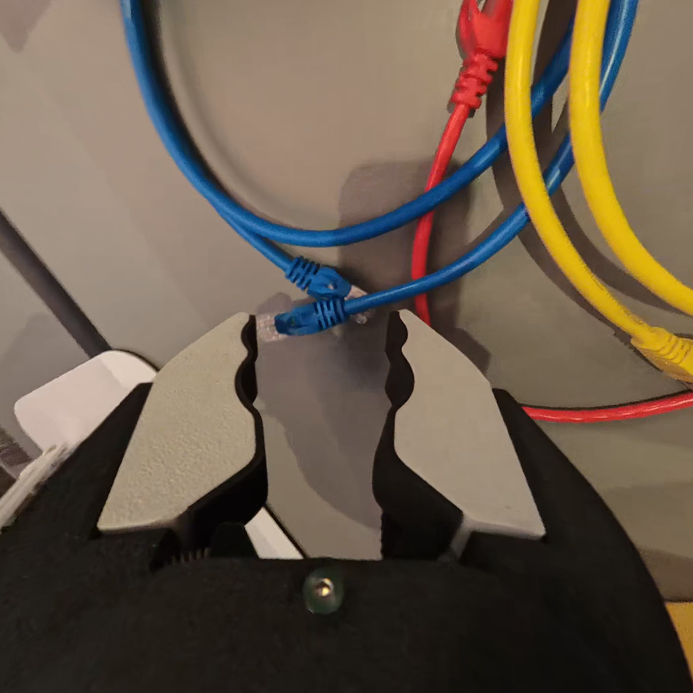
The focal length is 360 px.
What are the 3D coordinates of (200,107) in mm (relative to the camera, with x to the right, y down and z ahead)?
(-57, -93, 133)

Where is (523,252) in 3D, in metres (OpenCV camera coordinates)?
(0.064, -0.035, 0.134)

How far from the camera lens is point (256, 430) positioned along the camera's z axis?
0.256ft

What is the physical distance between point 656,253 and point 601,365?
4.5 centimetres

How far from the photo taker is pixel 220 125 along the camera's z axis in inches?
5.31

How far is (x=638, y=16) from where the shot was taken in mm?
99

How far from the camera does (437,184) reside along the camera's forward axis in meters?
0.122

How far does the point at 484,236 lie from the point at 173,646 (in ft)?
0.458

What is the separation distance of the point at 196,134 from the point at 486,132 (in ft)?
0.356

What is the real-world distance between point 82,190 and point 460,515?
0.665 ft

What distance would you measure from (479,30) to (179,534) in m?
0.140

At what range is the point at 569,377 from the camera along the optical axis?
0.155 m

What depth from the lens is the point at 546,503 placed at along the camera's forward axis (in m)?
0.068

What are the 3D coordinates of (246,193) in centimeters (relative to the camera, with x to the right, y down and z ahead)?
(-4.2, -6.4, 14.6)

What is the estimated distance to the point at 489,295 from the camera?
0.145 m

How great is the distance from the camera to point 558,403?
0.161 metres

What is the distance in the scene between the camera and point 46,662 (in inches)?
1.64
